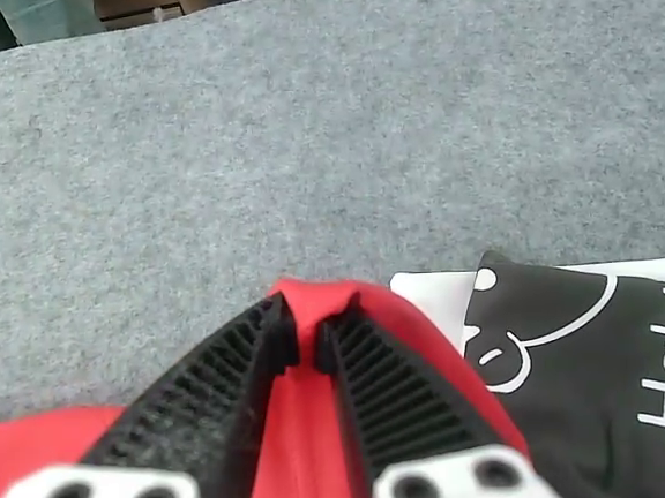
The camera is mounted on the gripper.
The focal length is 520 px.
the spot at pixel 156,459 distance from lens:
3.2 in
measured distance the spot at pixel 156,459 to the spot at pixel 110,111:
10.7 in
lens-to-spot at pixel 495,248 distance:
10.0 in
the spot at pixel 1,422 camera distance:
9.4 in
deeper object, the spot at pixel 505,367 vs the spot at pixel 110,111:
the spot at pixel 110,111
